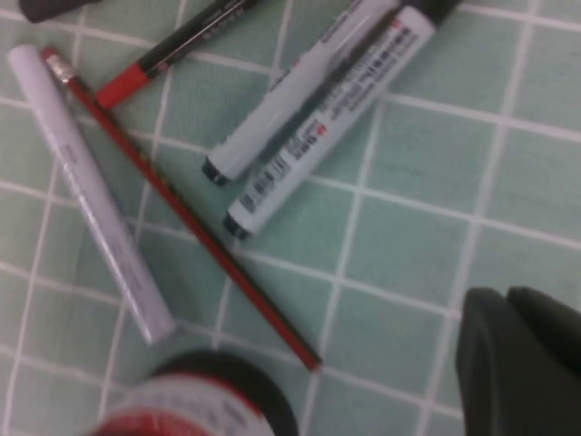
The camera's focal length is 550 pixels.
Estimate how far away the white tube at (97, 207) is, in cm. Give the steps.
Actual size ≈ 14.9 cm
Edges: (18, 46), (162, 337)
Size in pixels = sqrt((162 - 18)^2 + (337 - 46)^2) = 325 px
Distance from the camera = focal length * actual size / size in pixels = 550 * 14.9 / 325 = 25.2 cm
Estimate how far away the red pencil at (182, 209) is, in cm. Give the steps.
Actual size ≈ 19.3 cm
Edges: (44, 50), (318, 366)
Size in pixels = sqrt((318 - 44)^2 + (366 - 50)^2) = 418 px
Distance from the camera = focal length * actual size / size in pixels = 550 * 19.3 / 418 = 25.4 cm
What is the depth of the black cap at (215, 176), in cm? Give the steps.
Actual size ≈ 1.3 cm
Edges: (203, 164), (224, 185)
Size in pixels = sqrt((224 - 203)^2 + (185 - 164)^2) = 30 px
Distance from the camera = focal length * actual size / size in pixels = 550 * 1.3 / 30 = 23.8 cm
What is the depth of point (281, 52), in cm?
23.8
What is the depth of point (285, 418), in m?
0.236
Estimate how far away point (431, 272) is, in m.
0.237
